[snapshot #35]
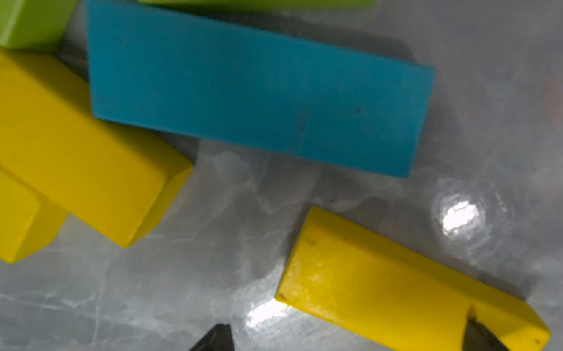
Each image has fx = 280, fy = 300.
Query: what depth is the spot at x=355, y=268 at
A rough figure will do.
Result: 9 centimeters.
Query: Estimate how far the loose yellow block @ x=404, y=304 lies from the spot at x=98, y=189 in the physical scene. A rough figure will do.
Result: 10 centimeters.
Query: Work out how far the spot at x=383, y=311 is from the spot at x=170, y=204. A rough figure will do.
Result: 8 centimeters.
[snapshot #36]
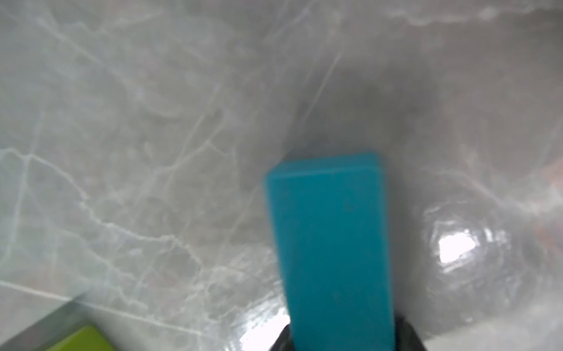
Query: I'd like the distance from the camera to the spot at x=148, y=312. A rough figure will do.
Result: 11 centimeters.
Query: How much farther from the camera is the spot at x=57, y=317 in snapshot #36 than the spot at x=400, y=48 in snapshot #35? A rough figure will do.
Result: 4 centimeters.
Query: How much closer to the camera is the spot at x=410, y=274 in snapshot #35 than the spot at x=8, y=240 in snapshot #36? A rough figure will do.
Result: 3 centimeters.
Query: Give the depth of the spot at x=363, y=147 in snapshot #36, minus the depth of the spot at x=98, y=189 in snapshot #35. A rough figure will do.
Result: -2 centimeters.
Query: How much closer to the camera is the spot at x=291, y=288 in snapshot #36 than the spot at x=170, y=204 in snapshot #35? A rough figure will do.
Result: 3 centimeters.
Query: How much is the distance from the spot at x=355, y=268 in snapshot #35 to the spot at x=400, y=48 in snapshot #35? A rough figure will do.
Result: 6 centimeters.
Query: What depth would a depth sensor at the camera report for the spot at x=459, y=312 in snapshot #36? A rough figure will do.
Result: 8 centimeters.
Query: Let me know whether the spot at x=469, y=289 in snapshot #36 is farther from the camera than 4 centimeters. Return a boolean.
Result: True
